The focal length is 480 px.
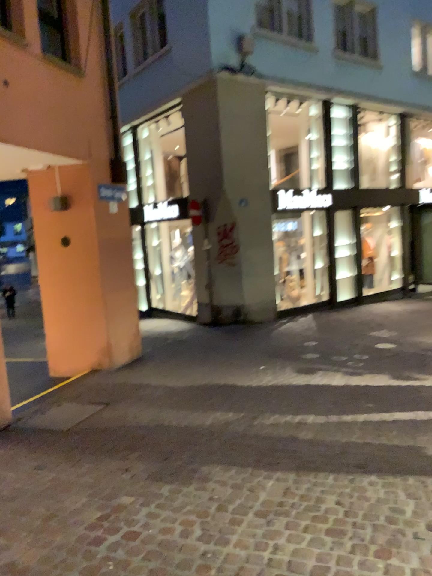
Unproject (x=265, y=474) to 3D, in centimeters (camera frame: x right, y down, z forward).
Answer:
(34, 129, 320)

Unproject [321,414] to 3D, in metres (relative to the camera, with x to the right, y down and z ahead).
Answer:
(0.97, 1.20, 4.35)

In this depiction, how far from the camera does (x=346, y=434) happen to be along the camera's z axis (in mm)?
3852

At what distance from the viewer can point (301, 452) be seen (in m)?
3.54

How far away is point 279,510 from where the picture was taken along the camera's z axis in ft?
8.98

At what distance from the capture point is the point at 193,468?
3346 millimetres

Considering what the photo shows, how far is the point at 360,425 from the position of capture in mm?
4035

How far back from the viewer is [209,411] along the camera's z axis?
4.54 meters

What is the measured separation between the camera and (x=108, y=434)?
403cm

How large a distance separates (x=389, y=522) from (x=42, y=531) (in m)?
1.86

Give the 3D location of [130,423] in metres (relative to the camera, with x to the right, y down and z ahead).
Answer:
(-0.76, 1.26, 4.29)

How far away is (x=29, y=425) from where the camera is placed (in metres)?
4.28

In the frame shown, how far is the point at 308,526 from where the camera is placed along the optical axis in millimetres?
2562

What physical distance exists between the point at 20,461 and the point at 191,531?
1.64 metres
